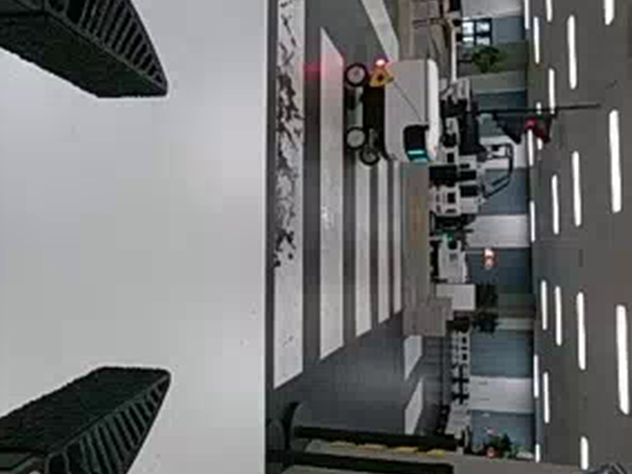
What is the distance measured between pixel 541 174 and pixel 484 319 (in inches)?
152.50

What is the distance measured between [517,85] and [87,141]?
13.05 meters

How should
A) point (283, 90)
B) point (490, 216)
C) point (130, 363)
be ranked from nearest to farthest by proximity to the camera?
point (130, 363)
point (283, 90)
point (490, 216)

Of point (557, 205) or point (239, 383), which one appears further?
point (557, 205)

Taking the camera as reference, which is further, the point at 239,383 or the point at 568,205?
the point at 568,205

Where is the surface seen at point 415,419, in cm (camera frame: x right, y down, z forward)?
(157.1, 287.8, 756.4)

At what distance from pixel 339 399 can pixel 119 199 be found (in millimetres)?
3474

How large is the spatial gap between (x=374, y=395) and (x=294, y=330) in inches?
91.12

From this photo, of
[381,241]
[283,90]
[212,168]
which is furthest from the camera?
[381,241]

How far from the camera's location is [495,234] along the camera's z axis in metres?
12.05

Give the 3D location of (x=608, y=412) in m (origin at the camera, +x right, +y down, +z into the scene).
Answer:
(3.839, 2.309, 6.099)

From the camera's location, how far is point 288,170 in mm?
2702

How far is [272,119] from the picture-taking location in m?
2.51

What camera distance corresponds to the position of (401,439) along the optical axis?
251.0cm

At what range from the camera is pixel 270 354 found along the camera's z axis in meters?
2.46

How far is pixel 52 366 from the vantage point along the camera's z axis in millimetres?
325

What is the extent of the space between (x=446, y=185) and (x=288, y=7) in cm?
688.3

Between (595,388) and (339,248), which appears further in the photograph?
(595,388)

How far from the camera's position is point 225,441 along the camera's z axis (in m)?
0.53

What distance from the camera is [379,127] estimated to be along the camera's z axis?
12.423 feet

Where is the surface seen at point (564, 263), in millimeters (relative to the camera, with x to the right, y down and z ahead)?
(4833, 520, 9100)

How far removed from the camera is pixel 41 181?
1.051ft

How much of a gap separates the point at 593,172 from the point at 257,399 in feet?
24.95
